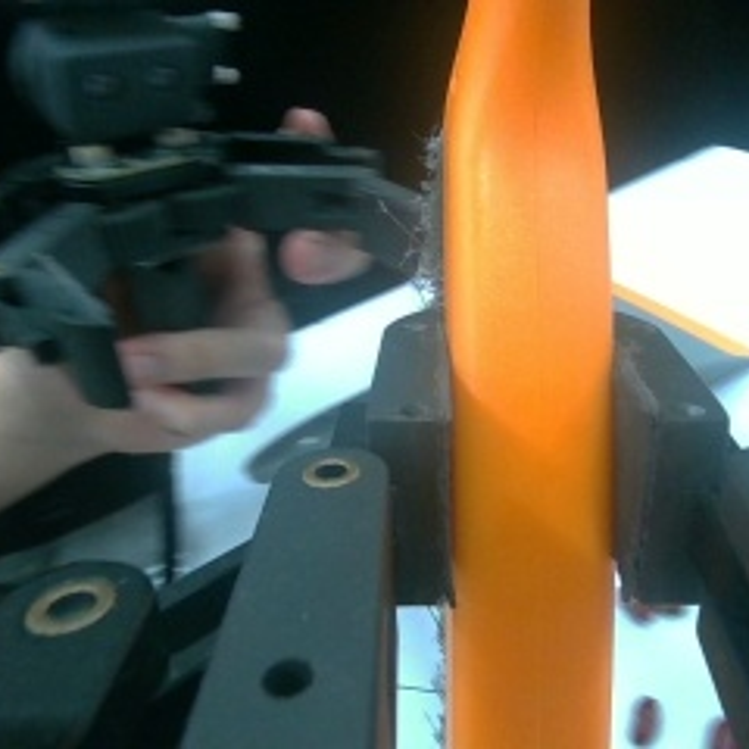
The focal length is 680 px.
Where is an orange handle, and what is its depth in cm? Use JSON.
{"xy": [525, 157], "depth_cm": 7.7}
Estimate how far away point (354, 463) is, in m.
0.074
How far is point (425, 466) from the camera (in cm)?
7.6
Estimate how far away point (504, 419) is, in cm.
8.4
